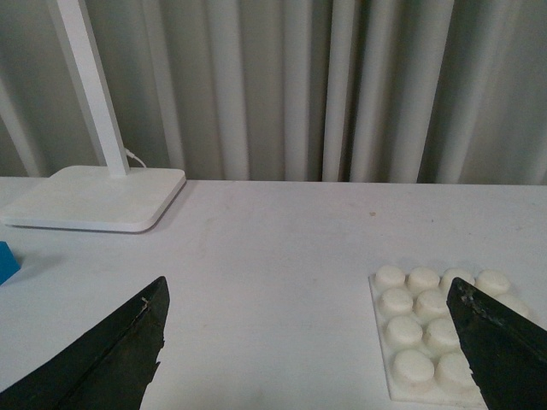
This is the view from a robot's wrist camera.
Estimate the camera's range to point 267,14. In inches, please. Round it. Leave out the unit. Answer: 19
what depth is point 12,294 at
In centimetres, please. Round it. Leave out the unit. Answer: 34
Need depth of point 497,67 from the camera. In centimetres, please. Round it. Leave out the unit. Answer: 47
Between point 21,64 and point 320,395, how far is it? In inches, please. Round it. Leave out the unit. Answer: 25
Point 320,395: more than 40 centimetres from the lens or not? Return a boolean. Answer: false
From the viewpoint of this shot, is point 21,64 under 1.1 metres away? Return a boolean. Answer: true
